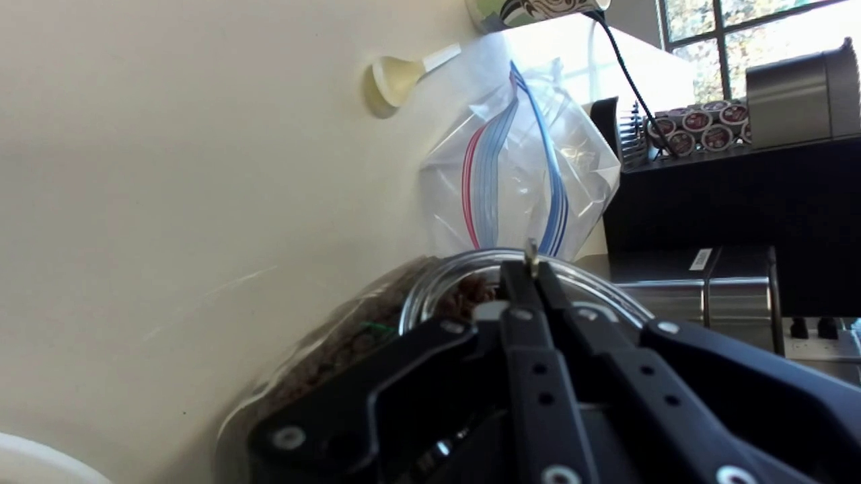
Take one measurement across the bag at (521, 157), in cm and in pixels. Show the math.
Actual size: about 15.9 cm
Edge pixels: (428, 154), (618, 161)
Apparent size = sqrt((618 - 428)^2 + (161 - 154)^2) = 190 px
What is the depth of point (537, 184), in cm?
35.4
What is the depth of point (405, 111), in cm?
36.9
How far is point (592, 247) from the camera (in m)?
0.722
